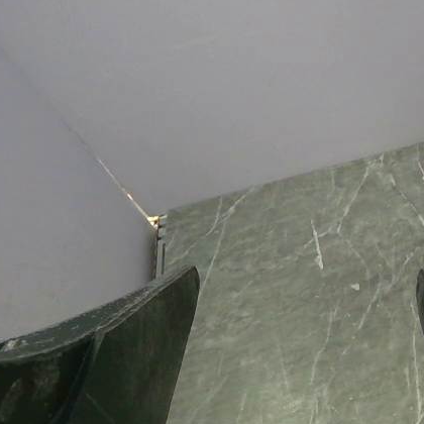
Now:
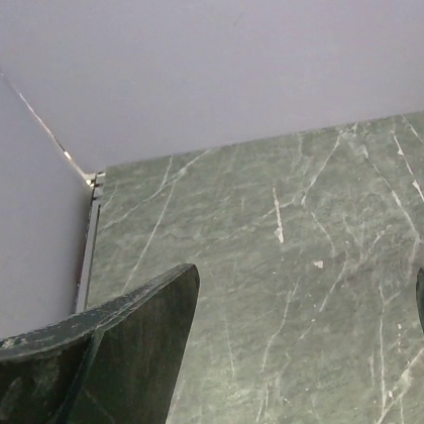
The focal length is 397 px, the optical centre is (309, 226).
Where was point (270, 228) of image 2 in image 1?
[310, 256]
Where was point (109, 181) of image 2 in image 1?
[170, 222]
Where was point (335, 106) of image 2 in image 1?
[362, 141]
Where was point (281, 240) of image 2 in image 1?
[321, 267]
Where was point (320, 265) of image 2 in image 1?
[357, 287]
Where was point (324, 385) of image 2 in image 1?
[366, 394]
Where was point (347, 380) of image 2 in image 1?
[386, 389]
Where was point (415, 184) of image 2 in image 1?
out of view
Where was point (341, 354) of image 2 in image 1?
[379, 367]
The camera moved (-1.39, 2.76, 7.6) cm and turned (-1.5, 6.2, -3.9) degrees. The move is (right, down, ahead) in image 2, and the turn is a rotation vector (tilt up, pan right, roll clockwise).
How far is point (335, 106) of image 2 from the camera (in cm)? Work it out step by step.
Match in image 1: (362, 141)
Lens distortion: small
With the camera's turn undone = (362, 141) rotated by (1.5, -6.2, 3.9) degrees = (325, 133)
Shift in y = 133 - 106 = 27 px
Pixels from centre = 133 - 226 = -93 px
Depth = (focal length * move down - pixels from centre * move ahead) / shift = (397 * 2.76 - (-93) * 7.6) / 27 = (1095.72 - (-706.8)) / 27 = 1802.52 / 27 = 66.8 cm
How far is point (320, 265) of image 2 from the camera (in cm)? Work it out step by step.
Match in image 1: (357, 287)
Lens distortion: small
With the camera's turn undone = (357, 287) rotated by (1.5, -6.2, 3.9) degrees = (310, 278)
Shift in y = 278 - 265 = 13 px
Pixels from centre = 278 - 226 = 52 px
Depth = (focal length * move down - pixels from centre * move ahead) / shift = (397 * 2.76 - 52 * 7.6) / 13 = (1095.72 - 395.2) / 13 = 700.52 / 13 = 53.9 cm
